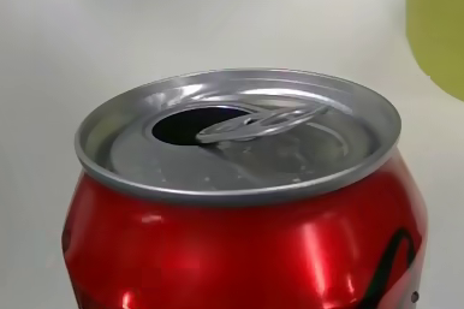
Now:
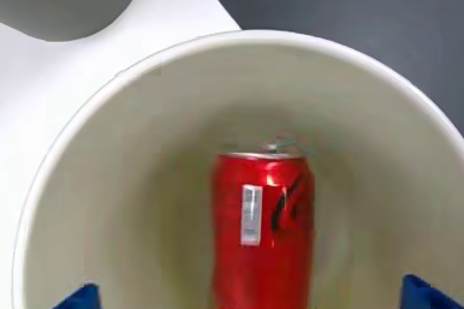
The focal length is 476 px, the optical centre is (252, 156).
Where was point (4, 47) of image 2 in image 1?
out of view
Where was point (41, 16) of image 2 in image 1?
out of view
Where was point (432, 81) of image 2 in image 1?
out of view
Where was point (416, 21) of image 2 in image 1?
out of view
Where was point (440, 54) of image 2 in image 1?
out of view
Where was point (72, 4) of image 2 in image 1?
out of view
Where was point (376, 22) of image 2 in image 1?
out of view
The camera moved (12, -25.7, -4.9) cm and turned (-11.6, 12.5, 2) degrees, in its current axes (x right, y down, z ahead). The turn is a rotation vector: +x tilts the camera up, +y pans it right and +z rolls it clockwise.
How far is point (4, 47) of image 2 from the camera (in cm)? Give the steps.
Match in image 1: out of view, so can't triangulate
Estimated depth ~ 47.3 cm
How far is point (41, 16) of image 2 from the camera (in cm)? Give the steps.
Match in image 1: out of view, so can't triangulate
Estimated depth ~ 38.2 cm
